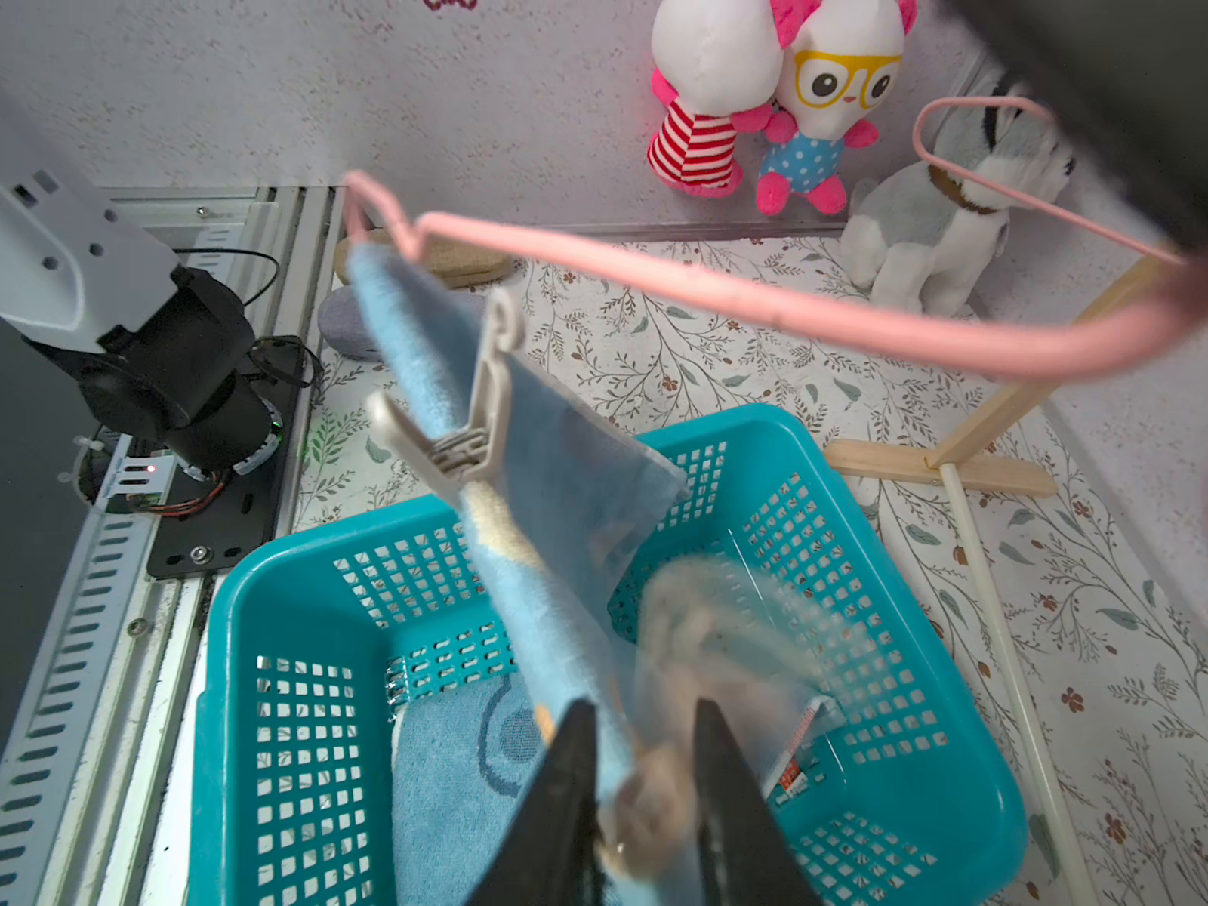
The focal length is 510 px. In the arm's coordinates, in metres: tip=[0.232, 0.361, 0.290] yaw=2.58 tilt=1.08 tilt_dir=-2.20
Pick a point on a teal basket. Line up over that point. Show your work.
Teal basket: at (355, 617)
Where the gripper would land: (590, 795)
Offset right in the image ≈ -0.155 m
Offset up in the image ≈ 0.083 m
Image right, in the arm's axes = (cos(yaw), sin(yaw)) = (cos(2.58), sin(2.58)) = (-0.846, 0.533)
Image up, in the arm's axes = (-sin(yaw), cos(yaw)) = (-0.533, -0.846)
Move = offset right · image right + offset up · image up = -0.155 · (-0.846, 0.533) + 0.083 · (-0.533, -0.846) = (0.087, -0.153) m
Target = tip + move = (0.232, 0.361) + (0.087, -0.153) = (0.319, 0.208) m
Distance to move = √(0.087² + (-0.153)²) = 0.176 m
Lined up to begin with (within 0.02 m)? 0.176 ≥ 0.02, so no
